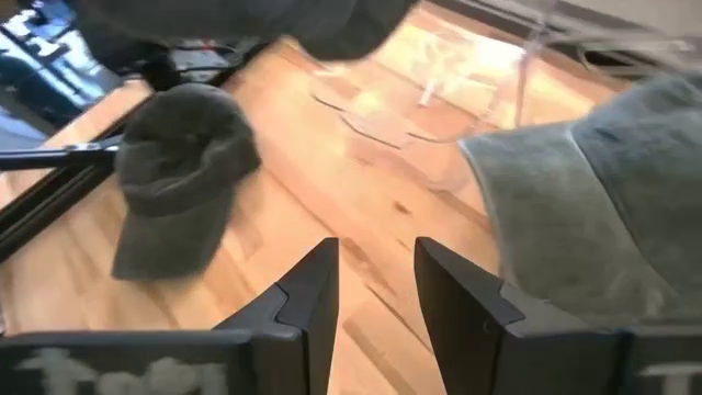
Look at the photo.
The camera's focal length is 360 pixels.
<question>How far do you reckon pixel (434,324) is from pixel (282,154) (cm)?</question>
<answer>About 40.6 cm</answer>
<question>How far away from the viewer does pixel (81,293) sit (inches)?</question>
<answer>About 17.5 in</answer>
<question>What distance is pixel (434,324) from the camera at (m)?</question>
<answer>About 0.087 m</answer>
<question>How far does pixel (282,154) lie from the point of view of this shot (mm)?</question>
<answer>About 468 mm</answer>
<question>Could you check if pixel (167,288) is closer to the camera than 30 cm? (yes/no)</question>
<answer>No</answer>
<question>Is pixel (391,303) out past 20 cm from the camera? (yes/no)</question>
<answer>Yes</answer>
